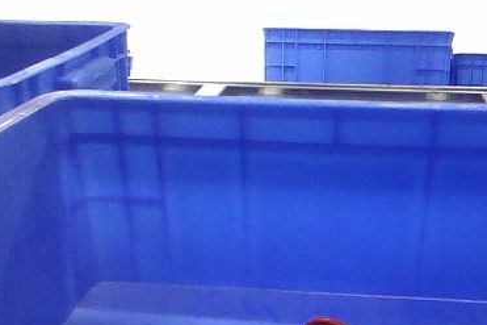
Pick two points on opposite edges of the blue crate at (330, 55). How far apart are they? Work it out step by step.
True span ≈ 42.1 cm
Opposite edges: (265, 54), (450, 58)
Span in pixels = √((450 − 265)² + (58 − 54)²) = 185 px
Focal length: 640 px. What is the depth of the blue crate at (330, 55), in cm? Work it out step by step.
Depth = focal length × true span ÷ span in pixels = 640 × 42.1 ÷ 185 = 145.6 cm
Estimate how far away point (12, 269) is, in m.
0.42
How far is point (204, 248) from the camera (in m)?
0.52
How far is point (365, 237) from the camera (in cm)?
50.6
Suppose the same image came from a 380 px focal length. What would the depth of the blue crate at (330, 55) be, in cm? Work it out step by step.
Depth = focal length × true span ÷ span in pixels = 380 × 42.1 ÷ 185 = 86.5 cm
